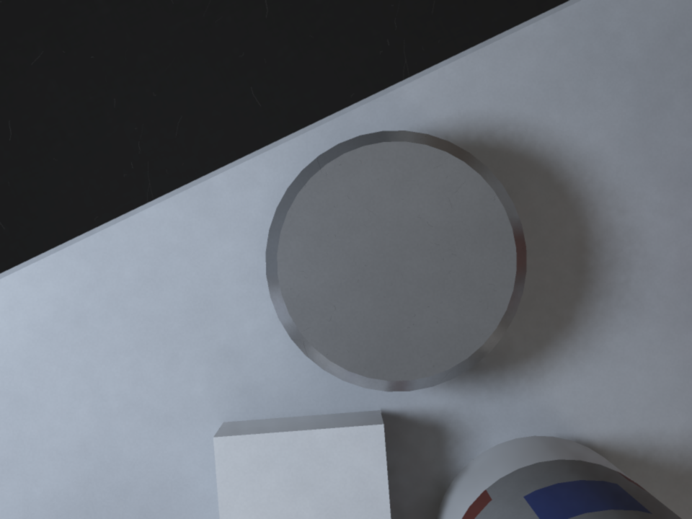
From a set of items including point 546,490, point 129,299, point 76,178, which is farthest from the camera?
point 76,178

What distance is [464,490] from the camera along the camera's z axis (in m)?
0.332

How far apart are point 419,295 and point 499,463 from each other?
0.210ft

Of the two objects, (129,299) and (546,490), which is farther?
(129,299)

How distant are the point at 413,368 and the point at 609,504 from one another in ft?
0.266

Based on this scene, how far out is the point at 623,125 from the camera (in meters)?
0.353

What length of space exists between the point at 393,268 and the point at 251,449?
0.076 meters

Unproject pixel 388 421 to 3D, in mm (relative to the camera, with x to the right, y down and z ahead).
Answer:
(15, 58, 353)

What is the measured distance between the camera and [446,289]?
0.318m

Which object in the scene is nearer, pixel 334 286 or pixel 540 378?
pixel 334 286

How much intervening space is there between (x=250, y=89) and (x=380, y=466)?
3.273ft

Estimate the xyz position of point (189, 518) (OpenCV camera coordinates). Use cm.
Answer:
(-5.6, 9.2, 35.3)

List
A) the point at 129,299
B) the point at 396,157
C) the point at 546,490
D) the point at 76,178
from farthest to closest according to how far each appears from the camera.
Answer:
1. the point at 76,178
2. the point at 129,299
3. the point at 396,157
4. the point at 546,490

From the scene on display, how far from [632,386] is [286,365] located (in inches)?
4.87

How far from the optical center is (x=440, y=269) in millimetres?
318

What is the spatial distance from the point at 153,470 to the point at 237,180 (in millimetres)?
107

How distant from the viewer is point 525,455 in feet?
1.070

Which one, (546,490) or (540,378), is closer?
(546,490)

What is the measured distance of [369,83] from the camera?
4.174 ft

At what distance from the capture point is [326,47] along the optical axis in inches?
50.06

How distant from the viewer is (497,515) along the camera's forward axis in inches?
11.24

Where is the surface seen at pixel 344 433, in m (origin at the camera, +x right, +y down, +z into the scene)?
(0.000, 0.057, 0.325)

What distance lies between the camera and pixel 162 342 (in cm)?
35.3
